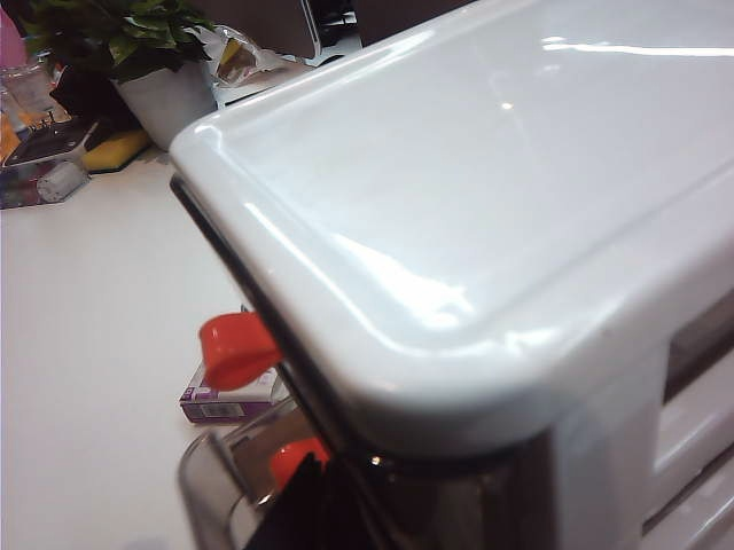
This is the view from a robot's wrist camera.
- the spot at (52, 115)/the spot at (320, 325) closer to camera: the spot at (320, 325)
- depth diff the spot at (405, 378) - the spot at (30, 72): -1.053m
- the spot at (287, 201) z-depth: 0.106m
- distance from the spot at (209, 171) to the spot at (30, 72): 1.288m
